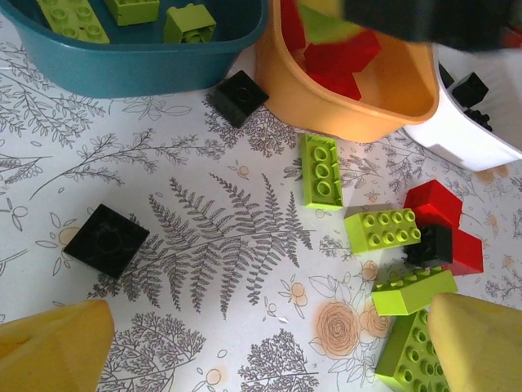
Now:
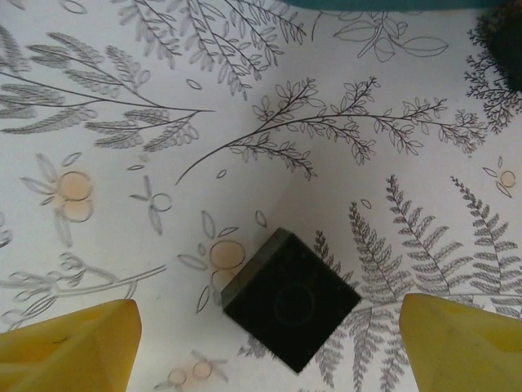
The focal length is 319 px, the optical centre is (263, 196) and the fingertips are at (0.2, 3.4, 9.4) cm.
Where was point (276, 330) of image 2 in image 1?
[99, 257]
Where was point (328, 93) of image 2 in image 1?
[124, 139]
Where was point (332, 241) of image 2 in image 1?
[141, 218]
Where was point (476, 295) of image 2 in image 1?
[242, 235]
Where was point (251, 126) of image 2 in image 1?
[77, 161]
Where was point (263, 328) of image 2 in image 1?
[91, 257]
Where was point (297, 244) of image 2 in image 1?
[105, 209]
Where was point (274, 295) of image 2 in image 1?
[95, 238]
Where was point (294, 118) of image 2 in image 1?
[104, 155]
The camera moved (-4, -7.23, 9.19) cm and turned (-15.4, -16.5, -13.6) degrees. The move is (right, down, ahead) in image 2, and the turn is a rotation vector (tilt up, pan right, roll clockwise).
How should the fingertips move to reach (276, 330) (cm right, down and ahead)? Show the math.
Match in image 1: (99, 257)
Lens distortion: small
Corrected for the turn = (99, 257) rotated by (15.4, 16.5, 13.6) degrees = (204, 143)
Parallax in y = 143 - 330 = -187 px
Pixels from centre = 143 - 196 = -53 px
Depth = (focal length × move down - pixels from centre × move ahead) / parallax = (319 × (-7.23) - (-53) × 9.19) / (-187) = (-2306.37 - (-487.07)) / (-187) = -1819.3 / (-187) = 9.7 cm
Right of the camera = (x - centre x) × depth / focal length = (276 - 263) × 9.7 / 319 = 0.4 cm
Down from the camera = (y - centre y) × depth / focal length = (330 - 196) × 9.7 / 319 = 4.1 cm
Offset = (right, down, depth) - fingertips = (0.4, 4.1, 9.7) - (0.2, 3.4, 9.4) = (0.2, 0.7, 0.3) cm
Is that point where the fingertips would close? yes
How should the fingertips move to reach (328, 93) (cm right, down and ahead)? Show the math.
Match in image 1: (124, 139)
Lens distortion: small
Corrected for the turn = (124, 139) rotated by (15.4, 16.5, 13.6) degrees = (243, 30)
Parallax in x = 243 - 328 = -85 px
Pixels from centre = 243 - 263 = -20 px
Depth = (focal length × move right - pixels from centre × move ahead) / parallax = (319 × (-4) - (-20) × 9.19) / (-85) = (-1276 - (-183.8)) / (-85) = -1092.2 / (-85) = 12.8 cm
Right of the camera = (x - centre x) × depth / focal length = (328 - 263) × 12.8 / 319 = 2.6 cm
Down from the camera = (y - centre y) × depth / focal length = (93 - 196) × 12.8 / 319 = -4.1 cm
Offset = (right, down, depth) - fingertips = (2.6, -4.1, 12.8) - (0.2, 3.4, 9.4) = (2.4, -7.5, 3.4) cm
Is that point where the fingertips would close? no
